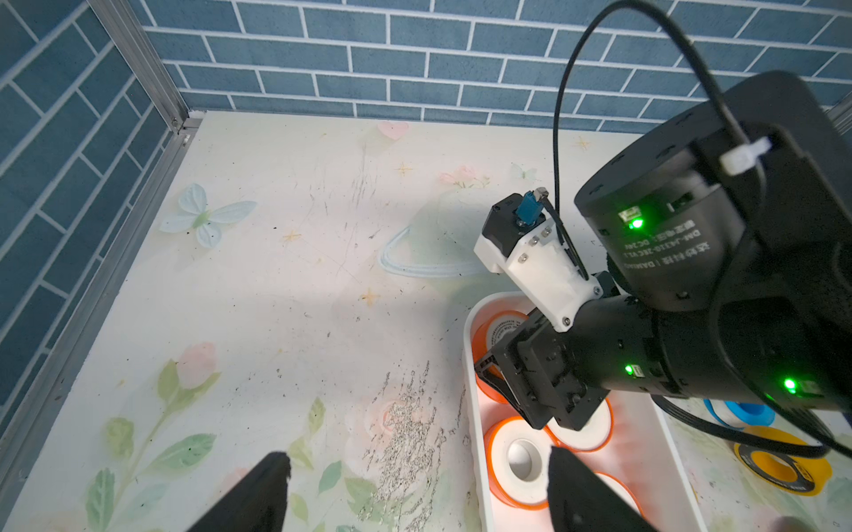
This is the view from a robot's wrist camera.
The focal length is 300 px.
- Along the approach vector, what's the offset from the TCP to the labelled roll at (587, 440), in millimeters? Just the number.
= 126
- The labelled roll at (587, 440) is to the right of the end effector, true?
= yes
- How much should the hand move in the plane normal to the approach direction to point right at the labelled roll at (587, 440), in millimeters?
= right by 162, down by 164
